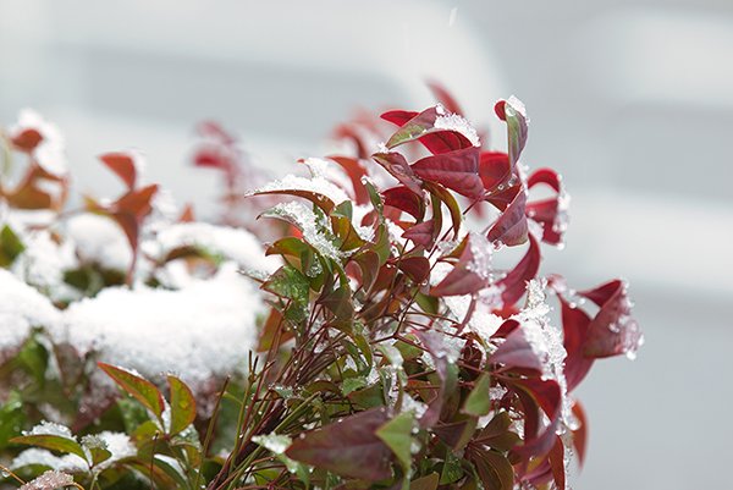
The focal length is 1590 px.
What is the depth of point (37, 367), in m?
0.89
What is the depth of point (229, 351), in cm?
88.7
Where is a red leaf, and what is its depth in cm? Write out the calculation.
Pixel: (347, 447)
Edge pixels: (287, 449), (386, 446)
Apparent span = sqrt((386 - 287)^2 + (449 - 446)^2) = 99 px
Physical span ≈ 4.0 cm
Distance from the camera = focal length * physical span / apparent span = 1590 * 4.0 / 99 = 64.2 cm
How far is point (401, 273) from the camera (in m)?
0.73
